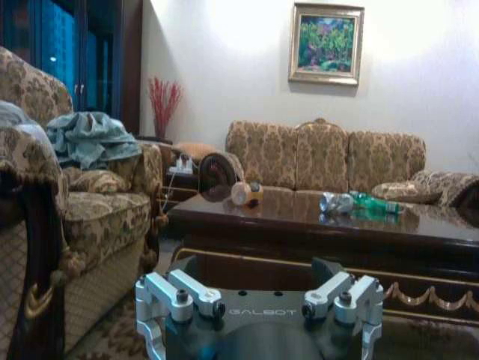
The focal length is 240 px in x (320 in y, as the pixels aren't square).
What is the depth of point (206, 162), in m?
2.04
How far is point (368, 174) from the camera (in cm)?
245.2
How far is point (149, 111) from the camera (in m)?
3.01
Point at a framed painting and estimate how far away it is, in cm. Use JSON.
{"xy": [326, 31], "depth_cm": 277.8}
